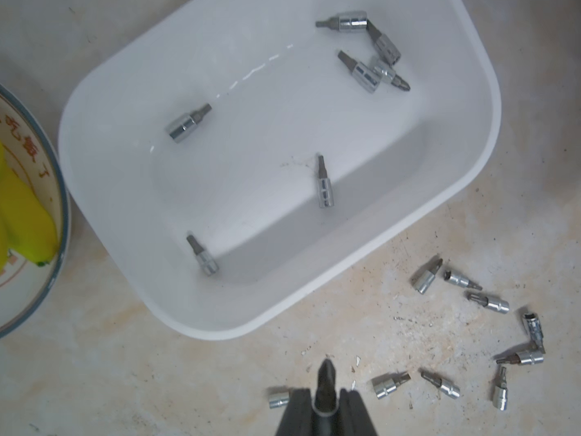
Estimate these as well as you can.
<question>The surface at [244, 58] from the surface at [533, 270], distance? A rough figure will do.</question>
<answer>Approximately 28 cm.</answer>
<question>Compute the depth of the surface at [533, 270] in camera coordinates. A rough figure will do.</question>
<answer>Approximately 21 cm.</answer>
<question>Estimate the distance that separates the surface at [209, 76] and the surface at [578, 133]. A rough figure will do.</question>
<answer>Approximately 29 cm.</answer>
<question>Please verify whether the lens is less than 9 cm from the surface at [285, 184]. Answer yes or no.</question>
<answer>No.</answer>
